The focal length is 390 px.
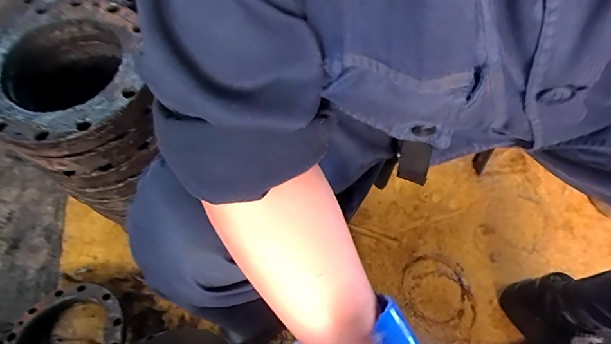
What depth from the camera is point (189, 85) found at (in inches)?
7.51

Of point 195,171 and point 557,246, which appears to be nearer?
point 195,171

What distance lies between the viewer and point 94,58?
0.54 meters

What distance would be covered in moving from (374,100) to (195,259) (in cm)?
15.6

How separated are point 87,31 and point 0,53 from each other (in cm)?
10.4

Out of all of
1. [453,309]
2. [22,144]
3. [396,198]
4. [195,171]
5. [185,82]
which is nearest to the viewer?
[185,82]

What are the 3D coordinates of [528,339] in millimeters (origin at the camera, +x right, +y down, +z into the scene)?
(369, 278, 667)

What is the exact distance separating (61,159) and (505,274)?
0.74m

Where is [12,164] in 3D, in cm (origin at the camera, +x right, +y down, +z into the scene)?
(-69.3, -1.7, 88.5)

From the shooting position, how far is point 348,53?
0.702ft

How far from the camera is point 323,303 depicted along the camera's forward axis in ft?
0.73

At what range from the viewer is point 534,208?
0.79m

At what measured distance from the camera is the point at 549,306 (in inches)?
24.36

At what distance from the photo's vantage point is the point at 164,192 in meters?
0.28

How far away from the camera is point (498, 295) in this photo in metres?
0.72

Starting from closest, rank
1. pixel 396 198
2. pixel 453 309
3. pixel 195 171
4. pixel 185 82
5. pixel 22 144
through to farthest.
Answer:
pixel 185 82 → pixel 195 171 → pixel 22 144 → pixel 453 309 → pixel 396 198

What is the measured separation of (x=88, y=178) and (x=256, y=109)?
36.0 centimetres

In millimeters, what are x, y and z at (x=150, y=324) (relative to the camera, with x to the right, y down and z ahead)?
(-292, 285, 718)

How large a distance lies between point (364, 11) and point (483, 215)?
2.267 feet

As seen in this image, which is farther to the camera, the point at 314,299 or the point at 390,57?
the point at 314,299

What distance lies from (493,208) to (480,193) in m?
0.04

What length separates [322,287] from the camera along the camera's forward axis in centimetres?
22.6

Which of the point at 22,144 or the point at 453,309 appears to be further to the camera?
the point at 453,309
